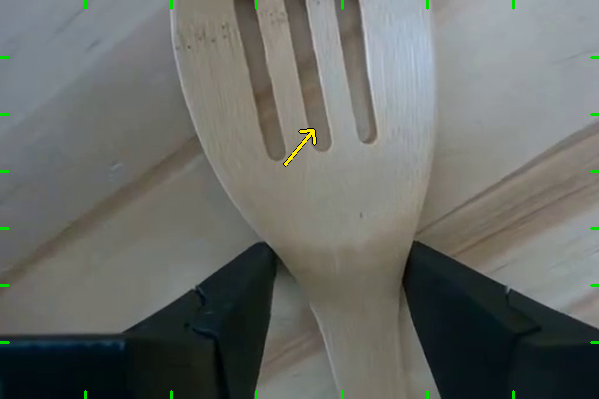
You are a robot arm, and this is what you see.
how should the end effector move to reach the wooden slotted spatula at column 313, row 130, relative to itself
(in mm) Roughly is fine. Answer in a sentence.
The three-part move needed to put the fingertips on the wooden slotted spatula at column 313, row 130 is 8 mm to the left, 38 mm up and 6 mm back.
